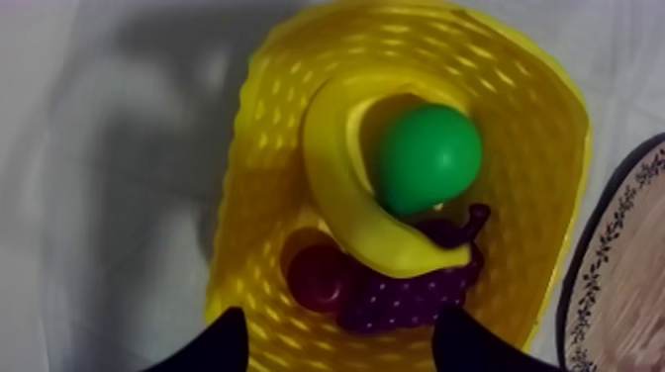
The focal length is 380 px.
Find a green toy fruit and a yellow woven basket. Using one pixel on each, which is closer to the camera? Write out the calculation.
Green toy fruit: pixel (430, 146), depth ≈ 22.6 cm
Yellow woven basket: pixel (427, 37), depth ≈ 20.3 cm
Depths: 20.3 < 22.6
Answer: yellow woven basket
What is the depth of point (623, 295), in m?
0.311
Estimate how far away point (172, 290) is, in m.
0.312
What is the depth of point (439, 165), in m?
0.226
